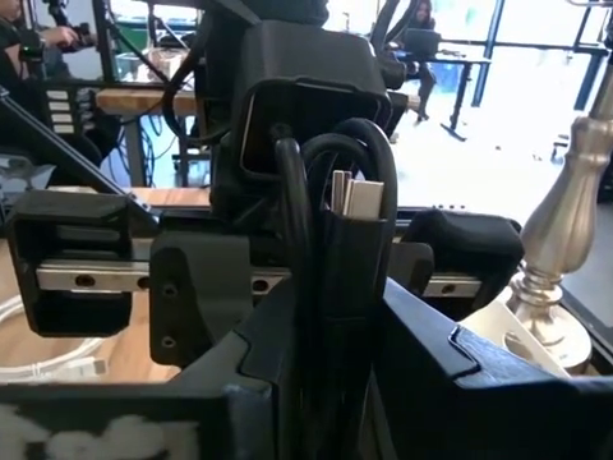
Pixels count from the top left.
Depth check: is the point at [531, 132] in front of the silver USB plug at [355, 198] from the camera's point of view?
Nope
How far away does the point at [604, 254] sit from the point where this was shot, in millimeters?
2503 millimeters
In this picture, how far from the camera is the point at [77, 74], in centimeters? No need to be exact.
166 centimeters
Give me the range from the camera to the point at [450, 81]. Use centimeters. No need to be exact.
457 centimeters
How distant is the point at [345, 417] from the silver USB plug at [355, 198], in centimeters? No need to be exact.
5 centimeters
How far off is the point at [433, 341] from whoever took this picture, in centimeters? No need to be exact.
7 centimeters
